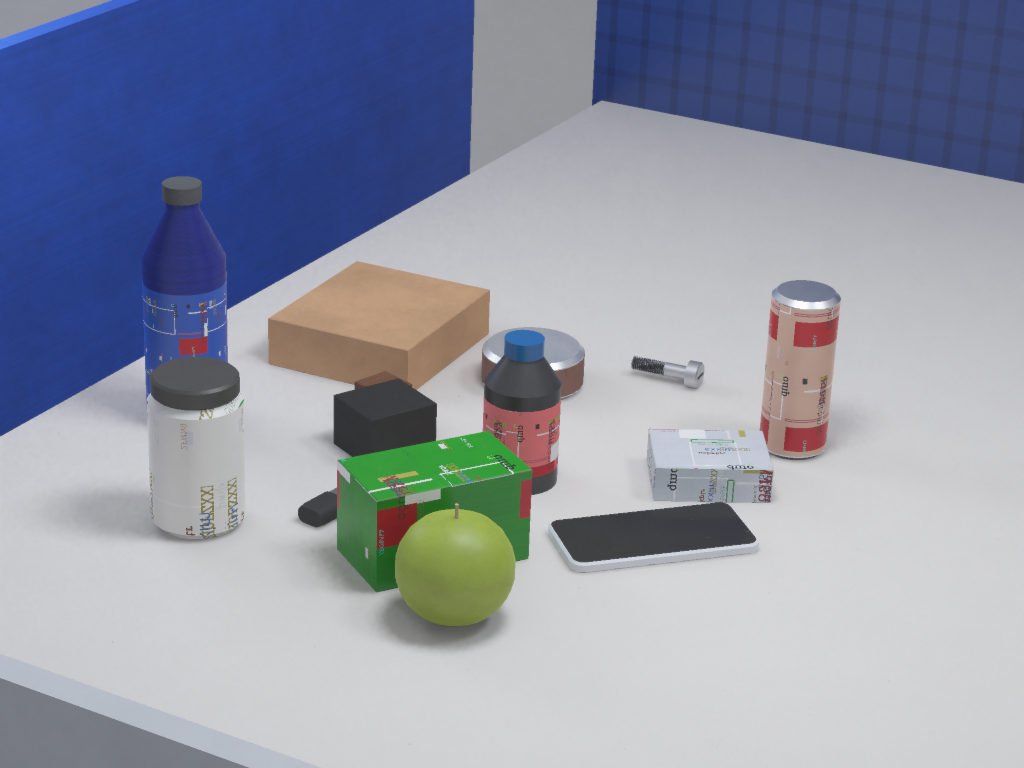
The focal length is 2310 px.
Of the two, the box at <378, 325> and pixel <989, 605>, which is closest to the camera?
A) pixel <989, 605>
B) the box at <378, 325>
A
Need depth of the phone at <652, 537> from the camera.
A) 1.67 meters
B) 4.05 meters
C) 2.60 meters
A
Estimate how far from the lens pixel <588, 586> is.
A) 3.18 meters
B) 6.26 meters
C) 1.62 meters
C
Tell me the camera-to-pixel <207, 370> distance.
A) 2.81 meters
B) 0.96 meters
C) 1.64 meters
C
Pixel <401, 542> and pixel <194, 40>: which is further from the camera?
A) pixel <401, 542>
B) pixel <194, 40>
B
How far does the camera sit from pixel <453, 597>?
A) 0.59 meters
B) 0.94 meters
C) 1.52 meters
C
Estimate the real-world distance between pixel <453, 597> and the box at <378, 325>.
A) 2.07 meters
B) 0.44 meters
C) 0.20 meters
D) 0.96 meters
B
